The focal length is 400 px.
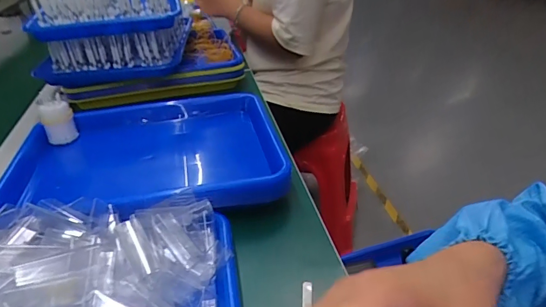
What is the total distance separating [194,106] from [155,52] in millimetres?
186

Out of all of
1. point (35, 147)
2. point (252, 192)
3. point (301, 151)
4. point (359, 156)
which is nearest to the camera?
point (252, 192)

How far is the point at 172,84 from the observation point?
755 mm

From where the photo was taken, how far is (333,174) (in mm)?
1326

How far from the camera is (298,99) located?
1.155 meters

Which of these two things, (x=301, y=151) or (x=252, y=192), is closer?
(x=252, y=192)

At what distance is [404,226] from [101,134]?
1.297 m

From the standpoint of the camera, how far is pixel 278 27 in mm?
1057

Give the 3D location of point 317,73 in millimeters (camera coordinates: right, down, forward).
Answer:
(125, -224, 1126)

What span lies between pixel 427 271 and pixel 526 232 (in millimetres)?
135

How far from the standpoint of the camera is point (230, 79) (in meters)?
0.805

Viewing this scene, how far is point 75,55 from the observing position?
0.718m

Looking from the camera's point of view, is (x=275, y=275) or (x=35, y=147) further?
(x=35, y=147)

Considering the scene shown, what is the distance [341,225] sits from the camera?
1449 millimetres

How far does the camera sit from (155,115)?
24.87 inches

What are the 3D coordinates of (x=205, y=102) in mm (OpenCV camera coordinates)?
(-111, -84, 657)

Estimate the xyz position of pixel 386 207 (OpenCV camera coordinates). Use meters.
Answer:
(0.484, 0.229, 1.702)

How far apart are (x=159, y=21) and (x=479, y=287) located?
0.642 m

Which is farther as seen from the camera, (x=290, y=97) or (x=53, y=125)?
(x=290, y=97)

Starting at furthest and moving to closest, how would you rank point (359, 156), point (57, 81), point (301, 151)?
1. point (359, 156)
2. point (301, 151)
3. point (57, 81)

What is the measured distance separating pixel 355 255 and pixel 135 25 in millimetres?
566

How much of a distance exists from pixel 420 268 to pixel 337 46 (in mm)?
983

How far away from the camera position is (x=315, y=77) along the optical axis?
1127 millimetres
